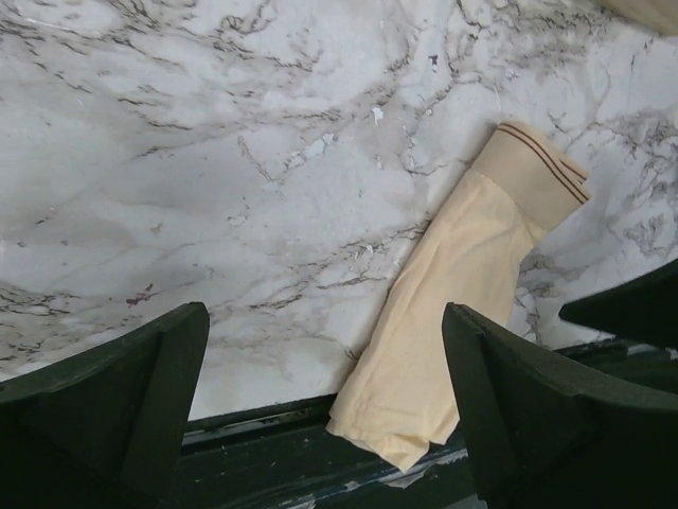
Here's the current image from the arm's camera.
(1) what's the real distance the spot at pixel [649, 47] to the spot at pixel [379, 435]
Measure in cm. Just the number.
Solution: 35.6
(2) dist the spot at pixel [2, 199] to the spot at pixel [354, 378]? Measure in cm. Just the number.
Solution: 19.9
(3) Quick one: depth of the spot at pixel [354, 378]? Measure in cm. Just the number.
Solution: 26.3
